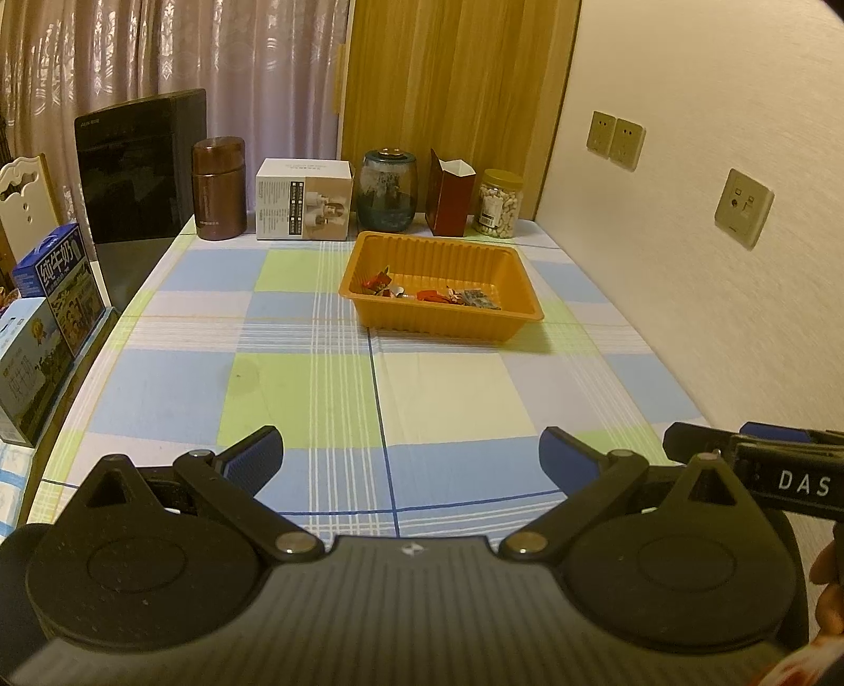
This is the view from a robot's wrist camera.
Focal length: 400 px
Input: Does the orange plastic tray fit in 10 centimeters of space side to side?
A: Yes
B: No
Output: B: No
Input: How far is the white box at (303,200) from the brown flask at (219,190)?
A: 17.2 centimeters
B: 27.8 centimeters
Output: A: 17.2 centimeters
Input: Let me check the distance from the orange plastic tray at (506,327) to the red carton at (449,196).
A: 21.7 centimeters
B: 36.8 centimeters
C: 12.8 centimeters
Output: B: 36.8 centimeters
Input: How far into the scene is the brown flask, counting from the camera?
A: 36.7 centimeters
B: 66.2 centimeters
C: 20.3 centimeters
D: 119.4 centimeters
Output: B: 66.2 centimeters
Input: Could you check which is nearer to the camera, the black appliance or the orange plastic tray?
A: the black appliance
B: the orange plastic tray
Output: B: the orange plastic tray
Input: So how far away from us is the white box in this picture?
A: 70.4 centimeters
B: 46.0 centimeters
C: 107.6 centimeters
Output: A: 70.4 centimeters
